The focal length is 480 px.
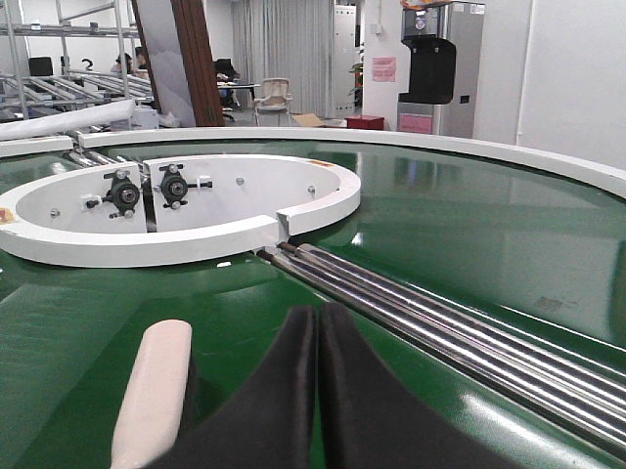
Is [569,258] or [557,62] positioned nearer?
[569,258]

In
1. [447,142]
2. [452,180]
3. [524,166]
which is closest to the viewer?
[452,180]

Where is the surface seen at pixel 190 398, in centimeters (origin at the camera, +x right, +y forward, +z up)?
(-8.2, 32.1, -11.9)

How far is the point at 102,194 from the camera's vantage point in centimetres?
102.2

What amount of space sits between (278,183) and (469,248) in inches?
21.90

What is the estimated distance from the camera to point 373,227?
785 mm

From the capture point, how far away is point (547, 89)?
3.266 metres

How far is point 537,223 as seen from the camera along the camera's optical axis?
2.620 feet

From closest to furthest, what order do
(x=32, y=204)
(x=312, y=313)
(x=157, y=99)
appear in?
1. (x=312, y=313)
2. (x=32, y=204)
3. (x=157, y=99)

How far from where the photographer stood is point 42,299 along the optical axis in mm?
549

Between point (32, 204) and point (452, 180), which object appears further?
point (452, 180)

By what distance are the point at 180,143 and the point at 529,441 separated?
1468mm

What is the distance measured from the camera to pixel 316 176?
1060mm

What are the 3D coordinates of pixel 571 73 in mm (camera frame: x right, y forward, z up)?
(1648, 3126, 933)

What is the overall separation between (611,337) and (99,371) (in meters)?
0.475

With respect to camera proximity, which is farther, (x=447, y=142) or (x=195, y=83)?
(x=195, y=83)

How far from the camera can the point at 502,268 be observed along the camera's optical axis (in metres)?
0.625

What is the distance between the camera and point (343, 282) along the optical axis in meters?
0.589

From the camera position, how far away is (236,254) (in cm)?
67.0

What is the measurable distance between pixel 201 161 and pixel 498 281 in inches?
30.88

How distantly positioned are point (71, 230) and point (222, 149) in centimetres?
65.3

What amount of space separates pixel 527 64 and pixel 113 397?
3563mm

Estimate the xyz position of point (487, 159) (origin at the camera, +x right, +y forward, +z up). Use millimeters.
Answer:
(470, 1318, 161)
